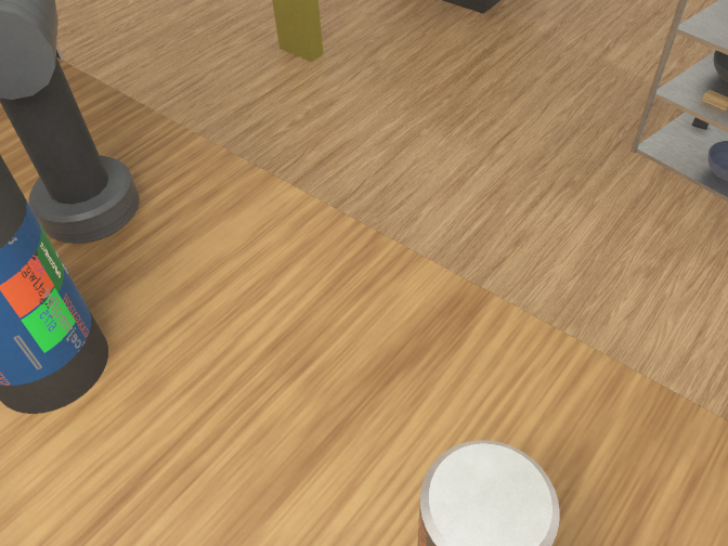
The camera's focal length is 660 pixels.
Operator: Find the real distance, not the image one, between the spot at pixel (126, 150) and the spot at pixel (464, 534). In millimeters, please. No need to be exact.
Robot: It comes to 557 mm.
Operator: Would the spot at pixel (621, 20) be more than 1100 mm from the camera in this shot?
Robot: yes
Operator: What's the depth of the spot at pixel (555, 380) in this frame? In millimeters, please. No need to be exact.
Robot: Roughly 497 mm from the viewpoint.
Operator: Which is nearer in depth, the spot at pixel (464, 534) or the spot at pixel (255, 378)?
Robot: The spot at pixel (464, 534) is closest.
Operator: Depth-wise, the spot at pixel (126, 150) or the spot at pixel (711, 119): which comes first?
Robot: The spot at pixel (126, 150) sits closer.
